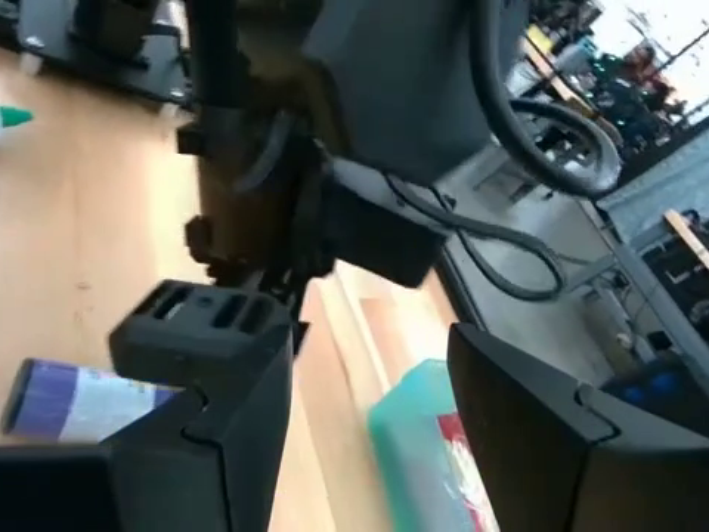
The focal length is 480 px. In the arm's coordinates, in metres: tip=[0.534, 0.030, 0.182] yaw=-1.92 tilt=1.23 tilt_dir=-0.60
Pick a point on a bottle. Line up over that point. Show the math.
Bottle: pixel (84, 399)
Going straight down, the gripper lands: below the image
Offset right in the image ≈ -0.041 m
Offset up in the image ≈ 0.049 m
Image right, in the arm's axes = (cos(yaw), sin(yaw)) = (cos(-1.92), sin(-1.92)) = (-0.342, -0.940)
Image up, in the arm's axes = (-sin(yaw), cos(yaw)) = (0.940, -0.342)
Move = offset right · image right + offset up · image up = -0.041 · (-0.342, -0.940) + 0.049 · (0.940, -0.342) = (0.060, 0.022) m
Target = tip + move = (0.534, 0.030) + (0.060, 0.022) = (0.594, 0.052) m
Length of the move = √(0.060² + 0.022²) = 0.064 m
Lined up before the move (within 0.02 m)? 0.064 ≥ 0.02, so no
